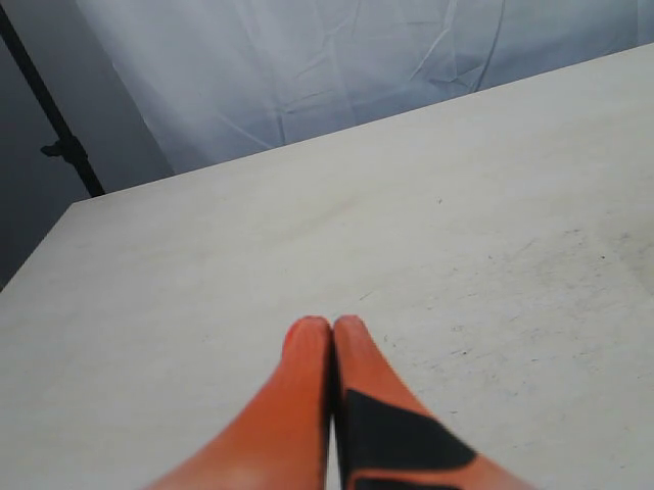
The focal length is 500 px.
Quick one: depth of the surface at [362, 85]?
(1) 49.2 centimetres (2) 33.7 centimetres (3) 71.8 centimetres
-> (3)
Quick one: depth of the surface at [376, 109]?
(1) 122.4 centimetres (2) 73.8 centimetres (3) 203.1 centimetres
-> (2)
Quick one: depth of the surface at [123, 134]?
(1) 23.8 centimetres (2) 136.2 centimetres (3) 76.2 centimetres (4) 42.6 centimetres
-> (3)
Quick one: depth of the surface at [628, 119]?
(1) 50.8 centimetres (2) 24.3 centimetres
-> (1)
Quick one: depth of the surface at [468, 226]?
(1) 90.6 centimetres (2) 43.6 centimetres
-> (2)
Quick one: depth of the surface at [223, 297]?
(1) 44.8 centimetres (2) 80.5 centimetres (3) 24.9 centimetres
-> (1)
